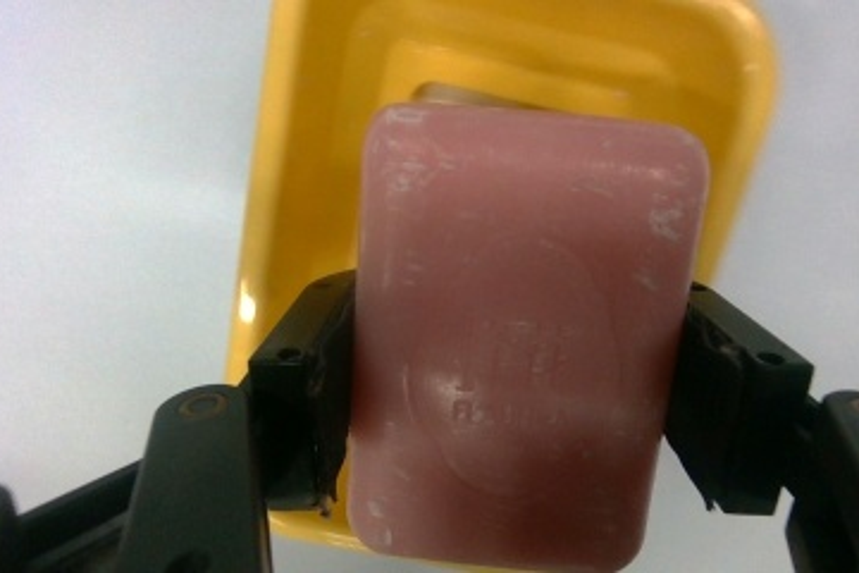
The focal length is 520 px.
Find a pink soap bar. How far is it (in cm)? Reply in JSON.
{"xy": [530, 208], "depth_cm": 6.6}
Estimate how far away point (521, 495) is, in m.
0.075
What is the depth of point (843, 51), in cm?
12.3
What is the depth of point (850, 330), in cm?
13.9
